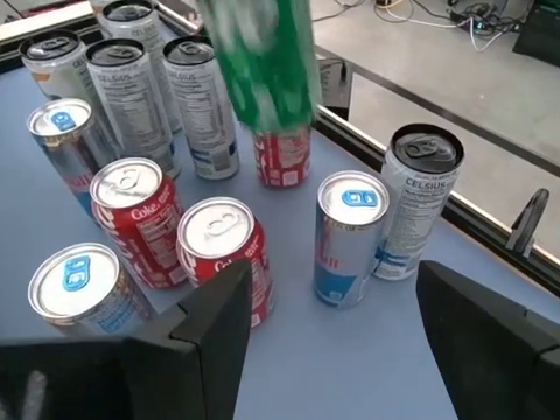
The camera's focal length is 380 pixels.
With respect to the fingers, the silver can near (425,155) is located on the right.
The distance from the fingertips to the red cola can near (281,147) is 0.31m.
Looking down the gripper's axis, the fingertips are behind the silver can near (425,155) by 0.17m.
